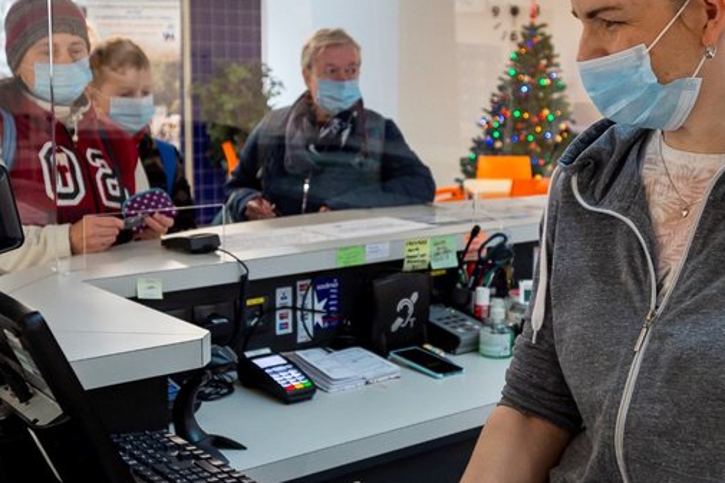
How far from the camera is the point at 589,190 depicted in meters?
1.22

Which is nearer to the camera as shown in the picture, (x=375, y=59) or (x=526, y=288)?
(x=526, y=288)

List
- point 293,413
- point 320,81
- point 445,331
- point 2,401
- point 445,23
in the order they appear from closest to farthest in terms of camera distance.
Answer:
point 2,401
point 293,413
point 445,331
point 320,81
point 445,23

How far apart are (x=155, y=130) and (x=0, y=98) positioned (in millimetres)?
359

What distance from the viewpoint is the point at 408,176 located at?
11.2 ft

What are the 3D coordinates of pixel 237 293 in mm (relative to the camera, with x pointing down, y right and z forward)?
(112, -263, 2277)

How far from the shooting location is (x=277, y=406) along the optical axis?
2141 millimetres

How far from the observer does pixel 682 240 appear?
3.67 ft

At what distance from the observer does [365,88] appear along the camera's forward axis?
3.52m

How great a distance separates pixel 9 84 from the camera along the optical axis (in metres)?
2.53

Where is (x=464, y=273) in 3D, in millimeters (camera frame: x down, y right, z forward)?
(82, 259, 2695)

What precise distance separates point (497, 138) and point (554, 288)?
566 cm

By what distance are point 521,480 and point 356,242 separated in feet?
4.20

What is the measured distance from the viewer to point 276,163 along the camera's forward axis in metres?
3.30

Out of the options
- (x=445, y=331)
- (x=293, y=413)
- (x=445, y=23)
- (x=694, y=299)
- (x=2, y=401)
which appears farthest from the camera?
(x=445, y=23)

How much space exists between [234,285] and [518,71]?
14.3 feet

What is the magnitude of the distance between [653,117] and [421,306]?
55.6 inches

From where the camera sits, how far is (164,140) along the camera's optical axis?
2715 mm

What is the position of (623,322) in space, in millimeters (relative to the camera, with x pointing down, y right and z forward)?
(86, 276, 1111)

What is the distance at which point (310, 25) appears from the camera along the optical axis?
136 inches

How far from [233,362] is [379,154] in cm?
143

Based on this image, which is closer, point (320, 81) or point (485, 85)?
point (320, 81)

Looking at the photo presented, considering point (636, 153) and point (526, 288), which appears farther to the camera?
point (526, 288)
